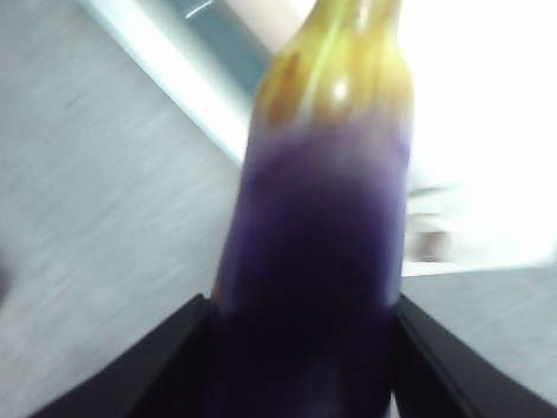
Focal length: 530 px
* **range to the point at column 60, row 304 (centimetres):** 36.6
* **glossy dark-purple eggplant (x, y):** column 313, row 256
